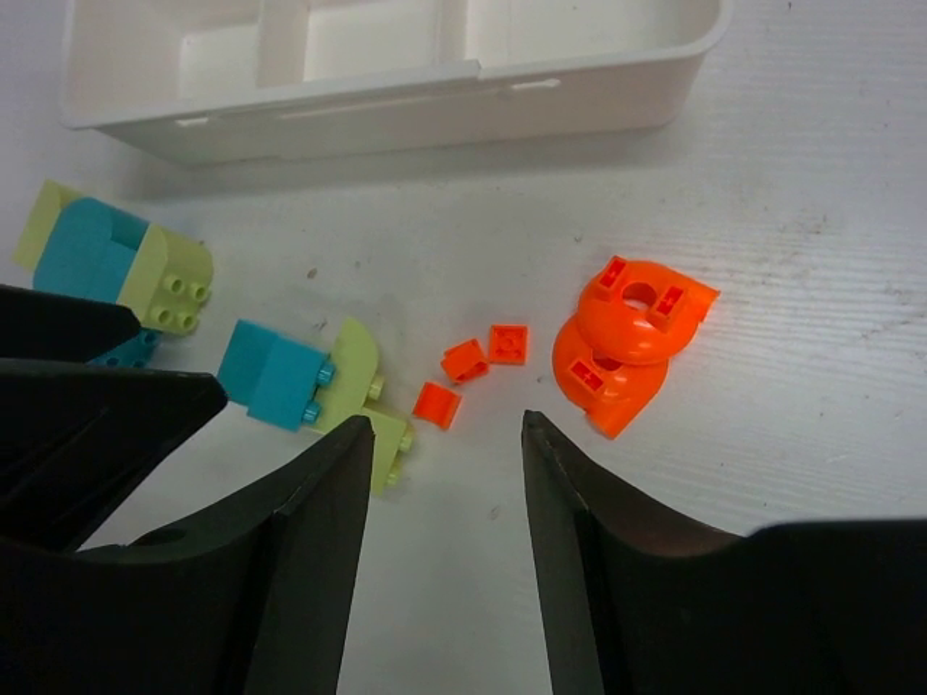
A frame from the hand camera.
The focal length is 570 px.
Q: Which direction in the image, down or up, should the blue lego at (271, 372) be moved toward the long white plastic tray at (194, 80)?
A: up
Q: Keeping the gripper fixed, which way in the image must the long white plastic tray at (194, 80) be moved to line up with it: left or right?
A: right
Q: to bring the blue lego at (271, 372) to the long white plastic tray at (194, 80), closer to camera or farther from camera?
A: farther
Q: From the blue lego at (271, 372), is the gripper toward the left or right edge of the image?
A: right
